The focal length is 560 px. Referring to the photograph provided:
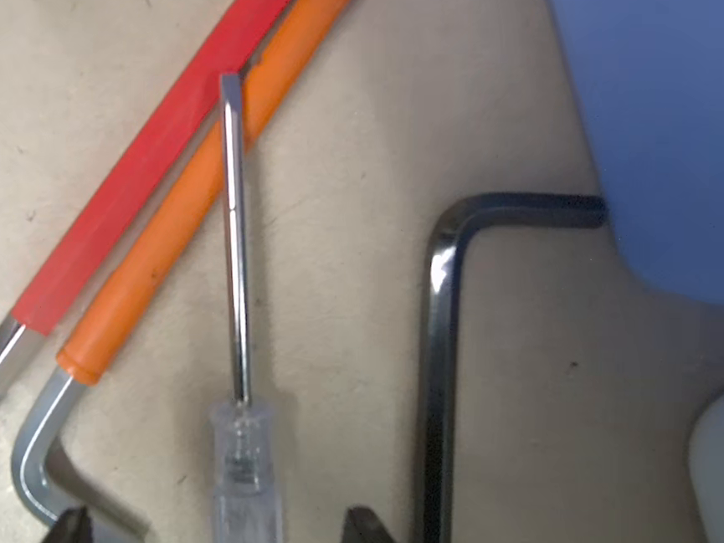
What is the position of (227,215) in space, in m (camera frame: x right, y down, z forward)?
(-0.031, -0.012, 0.128)

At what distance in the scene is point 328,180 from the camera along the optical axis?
0.473ft

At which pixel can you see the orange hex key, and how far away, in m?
[207,169], 0.124 m

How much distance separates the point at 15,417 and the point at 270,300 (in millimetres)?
67

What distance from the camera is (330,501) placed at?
0.152 metres

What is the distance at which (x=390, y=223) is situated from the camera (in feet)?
0.495

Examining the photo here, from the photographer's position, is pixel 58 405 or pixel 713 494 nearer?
pixel 58 405

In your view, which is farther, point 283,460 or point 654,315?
point 654,315

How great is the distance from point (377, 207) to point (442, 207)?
18mm

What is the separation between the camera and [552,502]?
173 mm

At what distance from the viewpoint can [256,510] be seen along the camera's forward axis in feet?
0.474

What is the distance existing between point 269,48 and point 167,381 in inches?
3.11

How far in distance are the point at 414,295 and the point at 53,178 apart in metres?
0.095

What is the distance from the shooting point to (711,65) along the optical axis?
124 mm

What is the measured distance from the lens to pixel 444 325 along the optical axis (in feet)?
0.498

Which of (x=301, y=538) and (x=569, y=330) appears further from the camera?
(x=569, y=330)

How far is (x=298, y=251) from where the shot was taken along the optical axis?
0.470ft

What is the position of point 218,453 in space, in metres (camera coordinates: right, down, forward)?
(-0.036, 0.042, 0.140)
